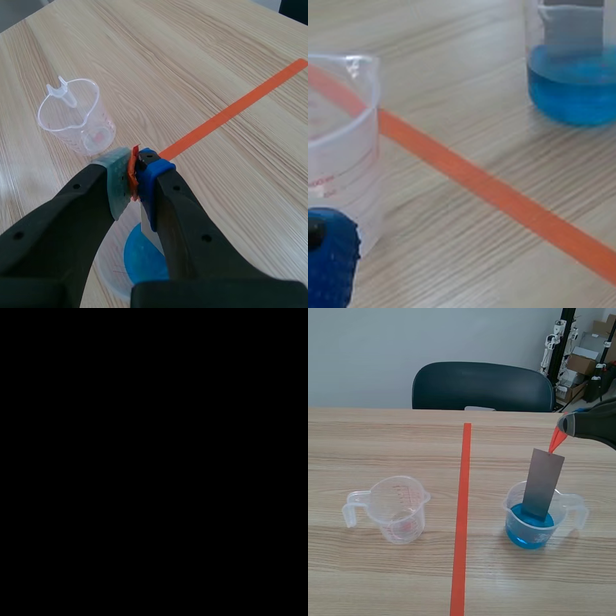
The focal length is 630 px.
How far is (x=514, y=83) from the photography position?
0.494m

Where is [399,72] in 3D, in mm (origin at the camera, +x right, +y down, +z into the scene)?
(-48, -62, 514)

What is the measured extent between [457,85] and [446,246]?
187 mm

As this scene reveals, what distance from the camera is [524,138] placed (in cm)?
42.6

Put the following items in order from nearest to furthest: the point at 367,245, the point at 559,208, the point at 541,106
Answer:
the point at 367,245 < the point at 559,208 < the point at 541,106

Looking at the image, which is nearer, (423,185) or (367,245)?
(367,245)

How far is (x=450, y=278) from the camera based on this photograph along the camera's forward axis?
0.316 meters

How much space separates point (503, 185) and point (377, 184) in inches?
3.58

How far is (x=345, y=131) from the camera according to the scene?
27.0cm

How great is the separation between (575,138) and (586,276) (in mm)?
134

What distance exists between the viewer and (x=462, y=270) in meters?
0.320

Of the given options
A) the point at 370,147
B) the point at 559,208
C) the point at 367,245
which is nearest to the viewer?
the point at 370,147

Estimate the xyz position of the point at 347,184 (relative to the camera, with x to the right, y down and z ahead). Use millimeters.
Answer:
(-51, 14, 288)

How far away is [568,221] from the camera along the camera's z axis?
35.1 centimetres

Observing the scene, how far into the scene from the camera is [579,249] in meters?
0.330

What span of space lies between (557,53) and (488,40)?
0.535 ft

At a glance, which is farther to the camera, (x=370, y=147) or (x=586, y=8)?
(x=586, y=8)

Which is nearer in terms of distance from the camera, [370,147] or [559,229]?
[370,147]

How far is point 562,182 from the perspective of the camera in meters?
0.382

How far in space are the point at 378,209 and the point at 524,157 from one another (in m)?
0.116

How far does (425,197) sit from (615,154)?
12.8 centimetres

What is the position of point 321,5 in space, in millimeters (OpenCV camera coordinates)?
(-133, -140, 637)

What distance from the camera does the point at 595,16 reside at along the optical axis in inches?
15.19
